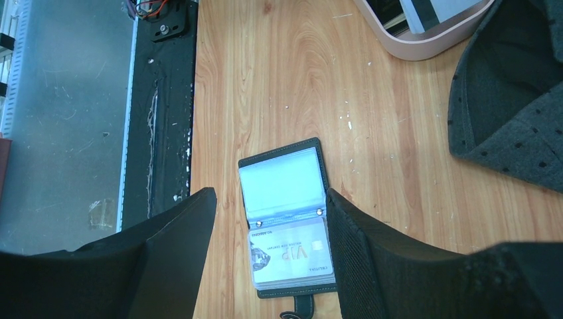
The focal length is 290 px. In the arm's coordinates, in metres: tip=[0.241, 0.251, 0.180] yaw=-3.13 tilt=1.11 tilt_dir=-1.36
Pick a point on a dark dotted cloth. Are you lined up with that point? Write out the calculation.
Dark dotted cloth: pixel (524, 152)
Going straight down, the gripper lands at: (331, 206)
Error right in the image ≈ 0.158 m
Error up in the image ≈ 0.037 m
Image right, in the arm's axes = (cos(yaw), sin(yaw)) = (cos(-3.13), sin(-3.13)) = (-1.000, -0.012)
Image up, in the arm's axes = (-sin(yaw), cos(yaw)) = (0.012, -1.000)
Move = error right × image right + error up × image up = 0.158 × (-1.000, -0.012) + 0.037 × (0.012, -1.000) = (-0.158, -0.039) m
New position = tip + move = (0.241, 0.251) + (-0.158, -0.039) = (0.083, 0.212) m
Distance to move = √((-0.158)² + (-0.039)²) = 0.163 m
Lined up (within 0.02 m)? 0.163 ≥ 0.02, so no
